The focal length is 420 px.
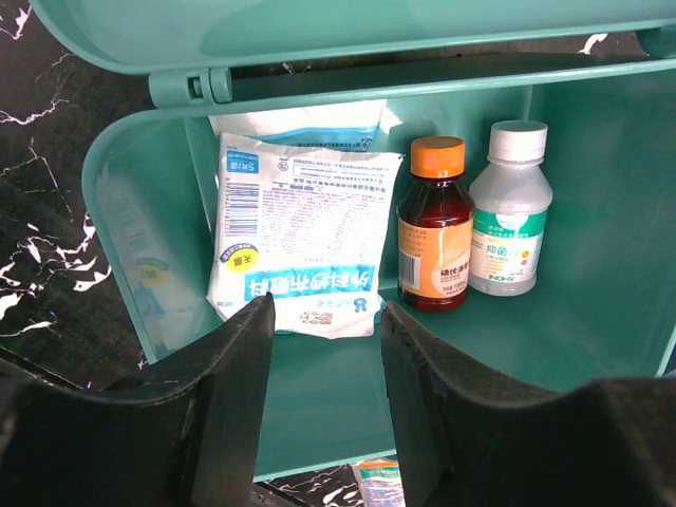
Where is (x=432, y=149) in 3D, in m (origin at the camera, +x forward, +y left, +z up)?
(0.216, -0.053, 0.056)

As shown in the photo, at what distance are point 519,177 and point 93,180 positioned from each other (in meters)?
0.204

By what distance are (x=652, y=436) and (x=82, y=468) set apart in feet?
0.174

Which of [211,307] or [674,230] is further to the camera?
[211,307]

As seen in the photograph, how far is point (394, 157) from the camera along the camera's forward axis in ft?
0.661

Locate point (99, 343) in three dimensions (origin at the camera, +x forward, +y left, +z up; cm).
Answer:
(28.2, 15.9, -6.0)

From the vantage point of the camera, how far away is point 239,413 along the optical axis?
0.098 metres

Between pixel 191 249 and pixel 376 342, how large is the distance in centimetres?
11.8

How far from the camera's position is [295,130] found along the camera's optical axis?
21.1 centimetres

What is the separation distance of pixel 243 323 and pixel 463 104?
19.1 cm

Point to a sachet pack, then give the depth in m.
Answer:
[301,238], 0.218 m

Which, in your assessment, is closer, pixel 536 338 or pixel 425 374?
pixel 425 374

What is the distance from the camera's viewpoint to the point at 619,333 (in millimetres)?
204

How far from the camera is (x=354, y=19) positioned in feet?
0.378

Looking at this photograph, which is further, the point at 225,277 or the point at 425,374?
the point at 225,277

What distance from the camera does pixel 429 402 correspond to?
76 millimetres

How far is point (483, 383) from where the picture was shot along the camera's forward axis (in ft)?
0.247

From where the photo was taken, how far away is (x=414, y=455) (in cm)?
9.0
